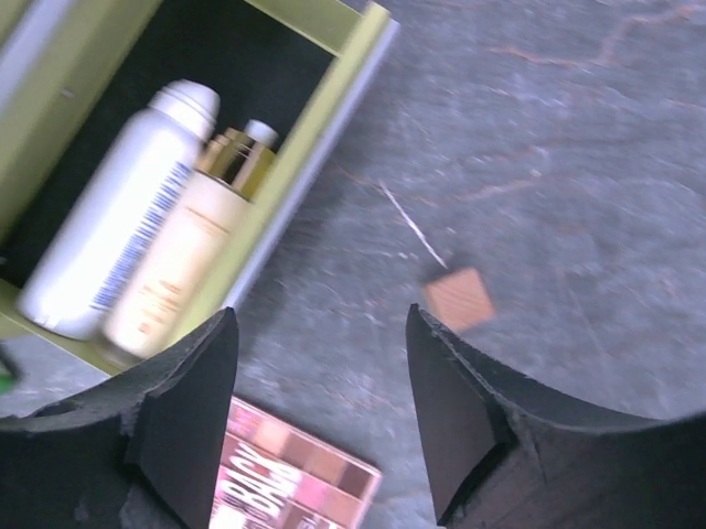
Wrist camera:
**Question:** What's the distance to the spot at pixel (419,276) from the camera position? (in millimeters)
**Answer:** By my estimate, the spot at pixel (419,276) is 310 mm from the camera.

**Question:** Depth reading at the spot at pixel (108,56)? (in millimeters)
**Answer:** The spot at pixel (108,56) has a depth from the camera of 279 mm.

**Question:** Tell me if the spot at pixel (519,179) is nearer to the camera than 650 mm.
**Answer:** yes

**Question:** Camera distance of the spot at pixel (600,280)? (in millimeters)
**Answer:** From the viewpoint of this photo, the spot at pixel (600,280) is 316 mm away.

**Question:** How far is the spot at pixel (455,507) located from the spot at pixel (541,449)? (in millimeters)
**Answer:** The Euclidean distance from the spot at pixel (455,507) to the spot at pixel (541,449) measures 48 mm.

